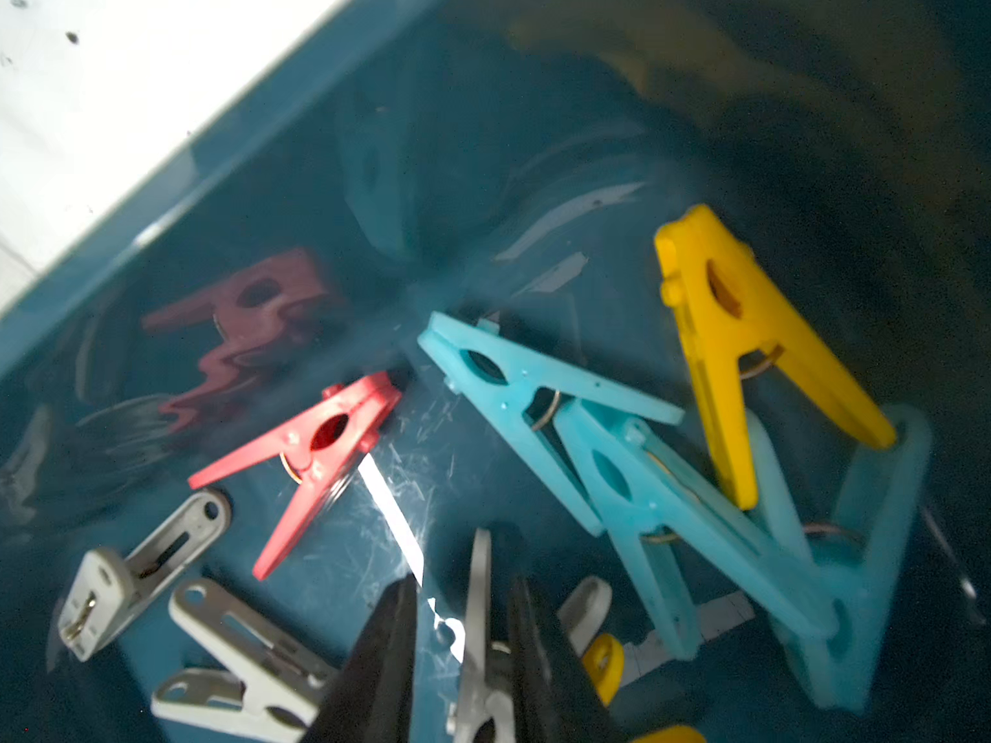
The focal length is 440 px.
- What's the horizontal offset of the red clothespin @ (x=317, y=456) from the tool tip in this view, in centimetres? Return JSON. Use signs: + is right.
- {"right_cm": -3.5}
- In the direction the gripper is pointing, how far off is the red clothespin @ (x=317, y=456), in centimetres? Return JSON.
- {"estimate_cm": 1.6}
